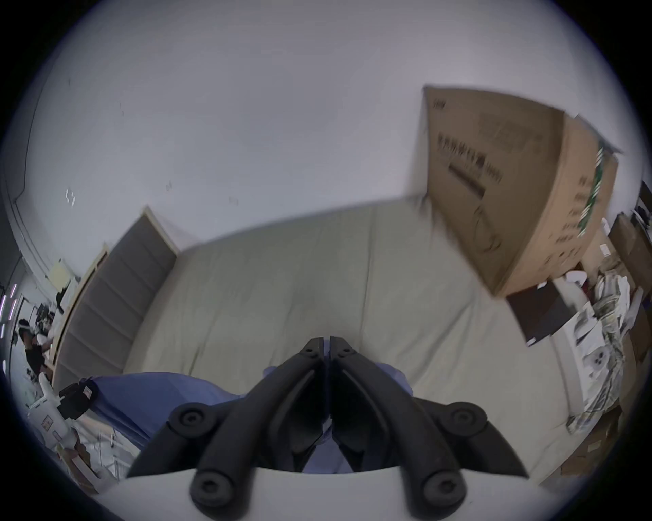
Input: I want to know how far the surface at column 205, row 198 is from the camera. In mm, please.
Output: I'd estimate 830 millimeters.
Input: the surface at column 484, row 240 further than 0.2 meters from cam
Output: Yes.
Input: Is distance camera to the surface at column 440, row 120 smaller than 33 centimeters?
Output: No.
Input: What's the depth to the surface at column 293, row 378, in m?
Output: The surface at column 293, row 378 sits about 0.070 meters away.
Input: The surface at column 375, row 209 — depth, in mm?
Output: The camera is 812 millimeters from the surface at column 375, row 209.
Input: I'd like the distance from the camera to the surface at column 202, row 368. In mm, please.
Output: Looks like 455 millimeters.
